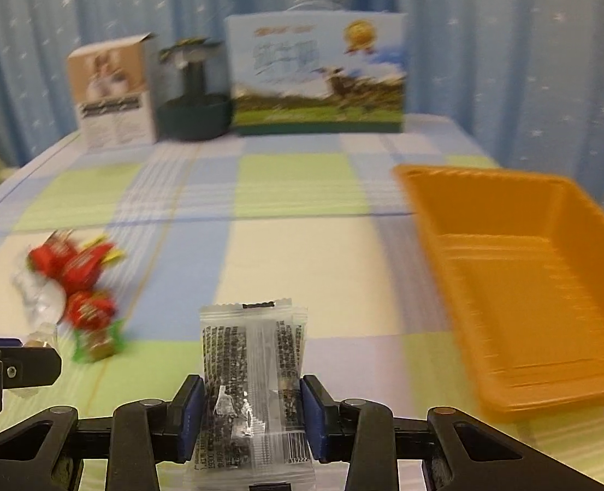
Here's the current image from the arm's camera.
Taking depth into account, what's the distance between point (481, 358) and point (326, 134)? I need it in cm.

Close to 51.8 cm.

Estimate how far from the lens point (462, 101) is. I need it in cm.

Roughly 78.5 cm.

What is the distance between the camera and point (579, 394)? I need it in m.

0.167 m from the camera.

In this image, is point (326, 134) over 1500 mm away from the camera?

no

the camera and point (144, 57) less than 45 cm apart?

no

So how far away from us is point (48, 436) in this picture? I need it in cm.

Approximately 6.5 cm.

